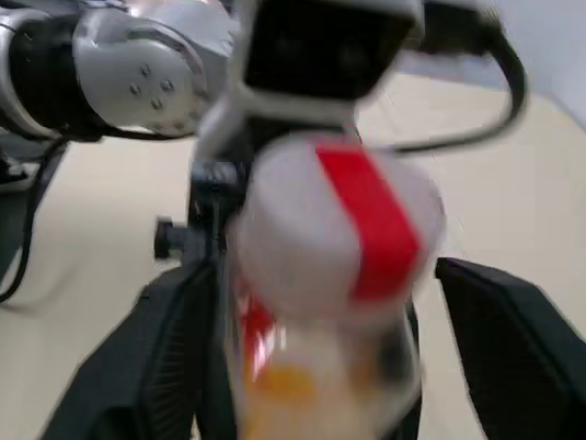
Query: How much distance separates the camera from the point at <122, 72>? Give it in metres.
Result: About 0.206 m
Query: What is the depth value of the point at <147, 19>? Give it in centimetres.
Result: About 20.1 cm
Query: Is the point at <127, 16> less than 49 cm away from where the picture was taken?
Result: Yes
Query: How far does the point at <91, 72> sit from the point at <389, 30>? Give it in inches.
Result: About 6.3 in
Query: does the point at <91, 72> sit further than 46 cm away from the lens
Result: No
